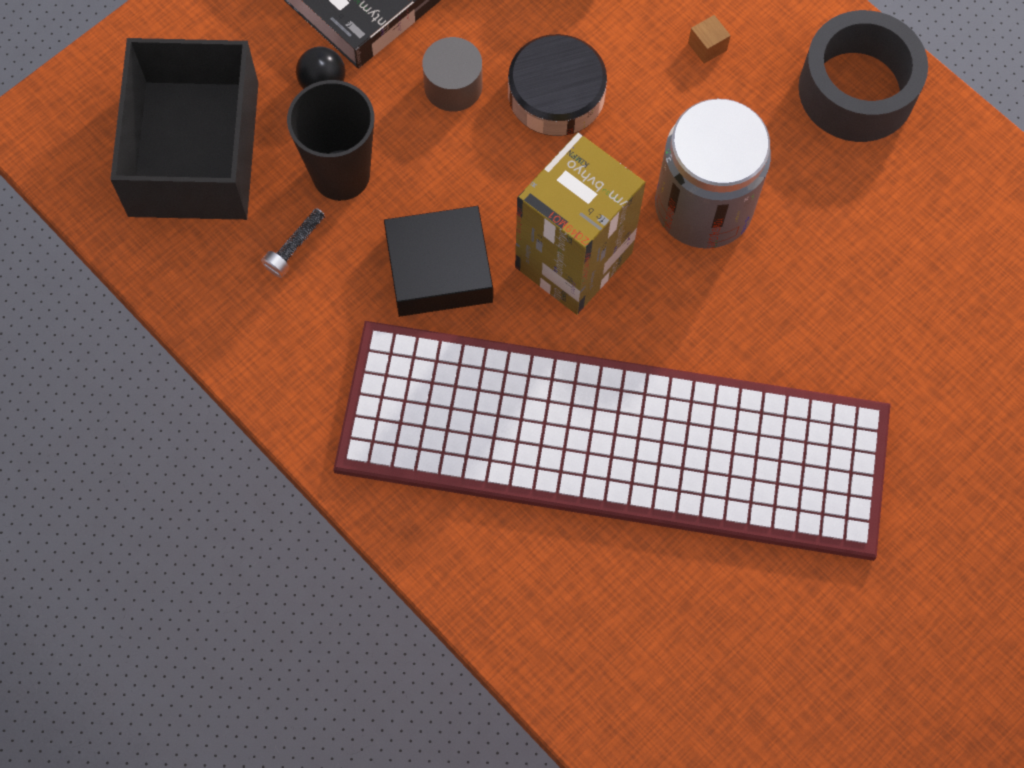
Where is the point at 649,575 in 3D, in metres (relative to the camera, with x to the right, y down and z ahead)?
(0.108, 0.151, 1.297)

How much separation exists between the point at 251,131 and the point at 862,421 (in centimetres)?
56.9

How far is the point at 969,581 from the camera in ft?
4.260

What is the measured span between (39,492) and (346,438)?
958 millimetres

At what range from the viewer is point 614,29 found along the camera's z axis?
57.80 inches

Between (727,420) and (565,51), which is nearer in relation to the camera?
(727,420)

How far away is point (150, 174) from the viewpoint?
4.626 feet

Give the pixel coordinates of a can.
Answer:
(557,84)

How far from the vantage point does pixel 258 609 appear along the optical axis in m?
2.091

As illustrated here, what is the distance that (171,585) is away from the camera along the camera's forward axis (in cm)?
210.0

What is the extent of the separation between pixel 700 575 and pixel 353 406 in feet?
1.010

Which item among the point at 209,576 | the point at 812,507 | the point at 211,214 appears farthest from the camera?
the point at 209,576

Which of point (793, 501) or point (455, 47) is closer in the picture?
point (793, 501)

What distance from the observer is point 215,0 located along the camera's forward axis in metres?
1.474

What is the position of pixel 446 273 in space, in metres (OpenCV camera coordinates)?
(-0.054, -0.090, 1.349)

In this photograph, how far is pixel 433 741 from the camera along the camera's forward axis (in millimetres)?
2037

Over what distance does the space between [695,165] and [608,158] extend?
7.1cm

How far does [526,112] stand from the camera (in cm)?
140.7
